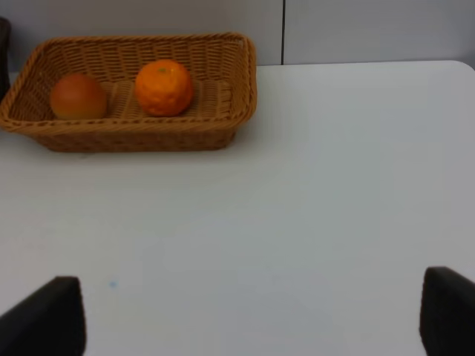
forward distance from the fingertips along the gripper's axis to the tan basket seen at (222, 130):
38.1 cm
